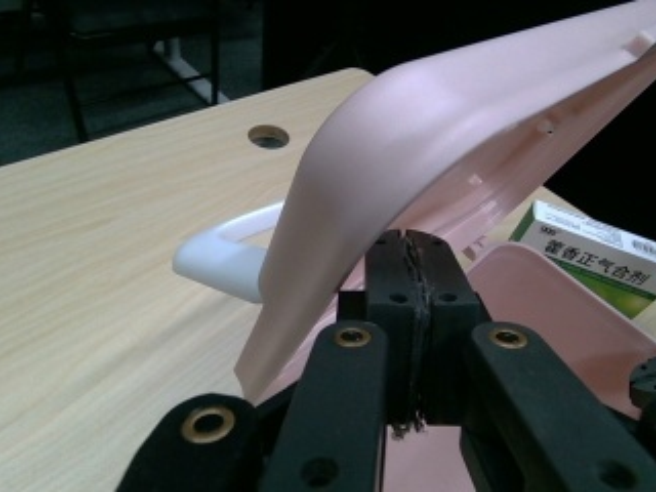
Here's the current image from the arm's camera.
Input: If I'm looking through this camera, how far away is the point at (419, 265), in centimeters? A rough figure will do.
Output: It's roughly 10 cm from the lens.
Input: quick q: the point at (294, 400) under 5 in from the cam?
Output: yes
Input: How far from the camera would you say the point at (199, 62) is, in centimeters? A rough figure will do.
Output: I'd estimate 186 cm.
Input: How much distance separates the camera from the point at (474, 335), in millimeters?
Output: Estimated at 72 mm.
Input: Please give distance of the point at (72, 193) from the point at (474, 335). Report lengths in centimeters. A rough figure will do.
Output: ~45 cm
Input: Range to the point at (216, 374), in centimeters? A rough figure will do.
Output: Maybe 34 cm.
